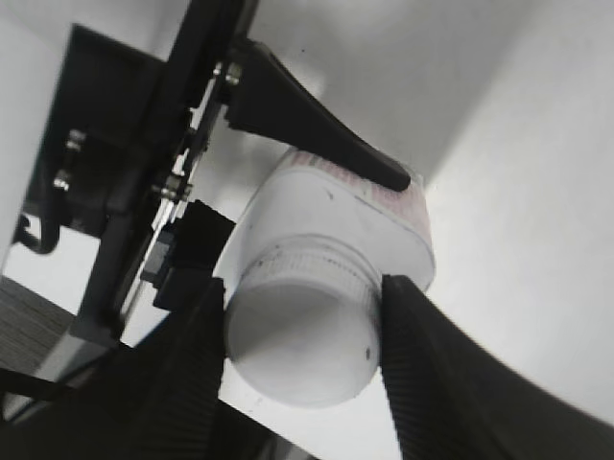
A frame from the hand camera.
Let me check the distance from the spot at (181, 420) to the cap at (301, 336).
3.4 cm
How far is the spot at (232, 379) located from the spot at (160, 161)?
19.1 cm
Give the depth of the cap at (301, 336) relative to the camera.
10.7 cm
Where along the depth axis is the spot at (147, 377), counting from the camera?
7.6 cm
